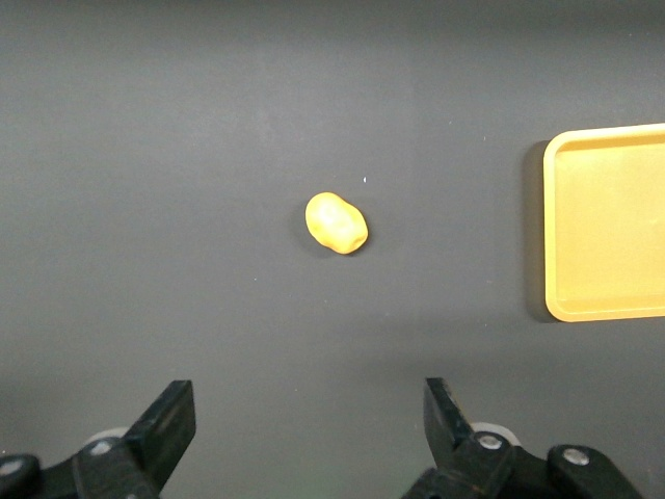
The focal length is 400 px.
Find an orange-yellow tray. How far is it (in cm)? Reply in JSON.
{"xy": [604, 174], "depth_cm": 56.3}
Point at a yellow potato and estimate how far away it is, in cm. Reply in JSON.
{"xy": [336, 222], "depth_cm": 53.5}
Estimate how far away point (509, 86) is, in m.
0.557
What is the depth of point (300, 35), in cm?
55.9
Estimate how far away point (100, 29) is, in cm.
56.8
